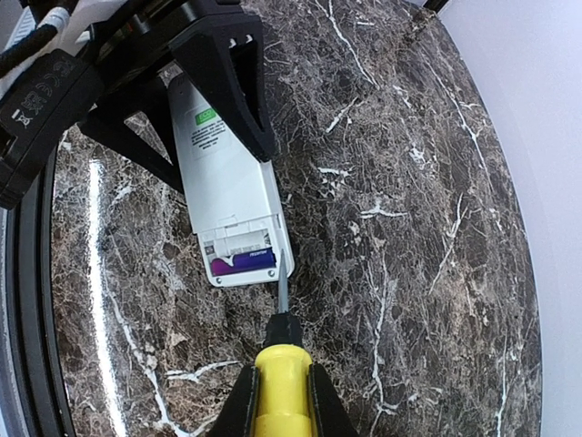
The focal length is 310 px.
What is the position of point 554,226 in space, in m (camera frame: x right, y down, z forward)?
(0.487, 0.012, 0.411)

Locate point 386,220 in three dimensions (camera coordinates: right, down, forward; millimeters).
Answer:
(126, 2, 364)

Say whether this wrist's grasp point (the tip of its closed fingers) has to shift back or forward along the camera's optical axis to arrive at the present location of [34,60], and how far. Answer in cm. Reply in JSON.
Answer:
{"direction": "back", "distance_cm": 2.7}

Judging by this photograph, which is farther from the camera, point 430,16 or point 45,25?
point 430,16

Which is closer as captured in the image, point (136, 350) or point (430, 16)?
point (136, 350)

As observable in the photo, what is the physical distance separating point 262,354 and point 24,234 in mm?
305

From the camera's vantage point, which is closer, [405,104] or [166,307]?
[166,307]

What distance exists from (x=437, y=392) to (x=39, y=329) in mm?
465

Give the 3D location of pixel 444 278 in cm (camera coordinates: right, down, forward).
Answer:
(21.3, 7.7, 36.8)

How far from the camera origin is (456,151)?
0.438m

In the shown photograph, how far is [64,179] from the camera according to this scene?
0.894 ft

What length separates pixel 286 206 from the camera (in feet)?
1.094

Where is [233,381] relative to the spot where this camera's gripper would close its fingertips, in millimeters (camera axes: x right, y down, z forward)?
(-48, 104, 179)

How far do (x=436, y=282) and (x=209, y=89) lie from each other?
1.181ft

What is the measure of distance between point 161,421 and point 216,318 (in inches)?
4.80

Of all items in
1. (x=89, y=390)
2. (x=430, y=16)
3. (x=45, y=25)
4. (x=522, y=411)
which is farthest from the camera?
(x=430, y=16)

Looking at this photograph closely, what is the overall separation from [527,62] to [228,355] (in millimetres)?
688

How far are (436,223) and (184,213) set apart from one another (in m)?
0.317

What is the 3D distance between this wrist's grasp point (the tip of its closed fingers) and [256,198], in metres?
0.092

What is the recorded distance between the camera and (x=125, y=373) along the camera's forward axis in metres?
0.245

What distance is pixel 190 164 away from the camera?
0.575 ft

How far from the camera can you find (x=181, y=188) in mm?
185

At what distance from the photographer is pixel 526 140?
1.482 feet

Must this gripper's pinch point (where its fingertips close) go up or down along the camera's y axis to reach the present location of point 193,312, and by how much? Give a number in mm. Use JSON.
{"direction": "down", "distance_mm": 37}

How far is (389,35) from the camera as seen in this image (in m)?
0.475

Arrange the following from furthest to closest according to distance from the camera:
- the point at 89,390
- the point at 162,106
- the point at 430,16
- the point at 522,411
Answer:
the point at 430,16 → the point at 522,411 → the point at 89,390 → the point at 162,106

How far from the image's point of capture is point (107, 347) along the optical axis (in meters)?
0.247
